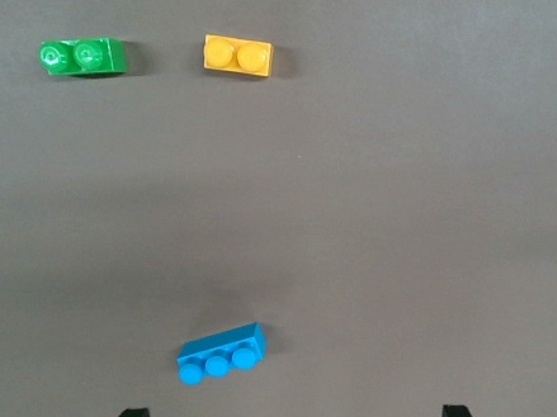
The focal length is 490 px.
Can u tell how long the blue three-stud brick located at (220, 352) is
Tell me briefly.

Around 10.1 cm, longest side.

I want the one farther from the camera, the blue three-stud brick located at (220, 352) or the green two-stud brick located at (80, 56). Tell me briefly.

The blue three-stud brick is the more distant one.

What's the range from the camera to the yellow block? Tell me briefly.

Approximately 46.5 cm.

